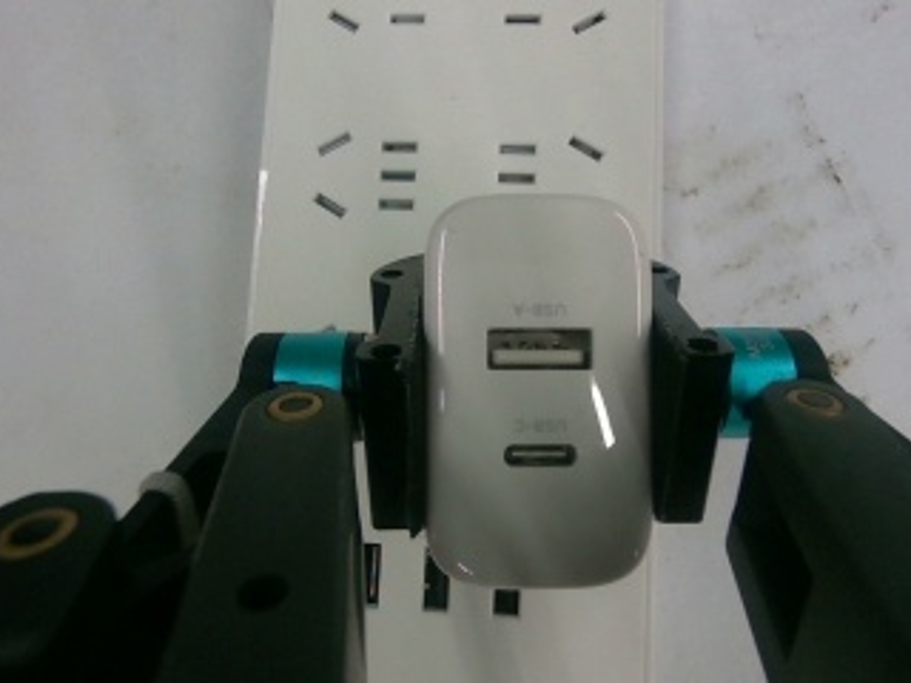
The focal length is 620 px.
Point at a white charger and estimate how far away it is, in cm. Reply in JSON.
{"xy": [533, 263], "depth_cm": 9.5}
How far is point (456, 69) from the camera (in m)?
0.13
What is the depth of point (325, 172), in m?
0.13
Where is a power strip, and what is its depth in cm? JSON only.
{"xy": [445, 101], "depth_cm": 13.3}
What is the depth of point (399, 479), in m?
0.09
